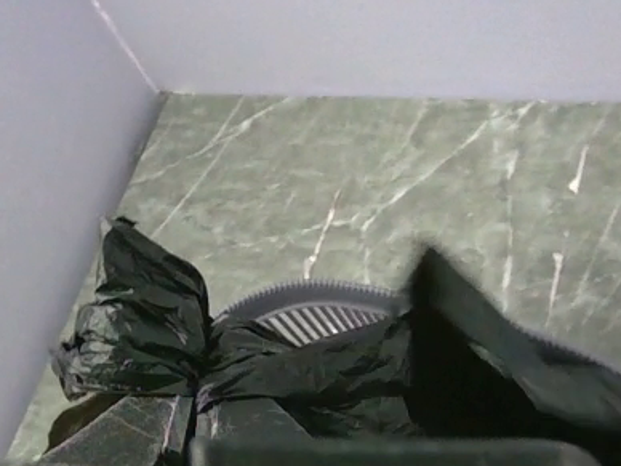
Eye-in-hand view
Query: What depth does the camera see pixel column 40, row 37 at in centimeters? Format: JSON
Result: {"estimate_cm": 74.4}
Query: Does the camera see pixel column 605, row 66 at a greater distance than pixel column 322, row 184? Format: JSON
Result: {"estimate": false}
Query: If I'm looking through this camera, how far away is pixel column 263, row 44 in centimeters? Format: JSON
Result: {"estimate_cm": 77.1}
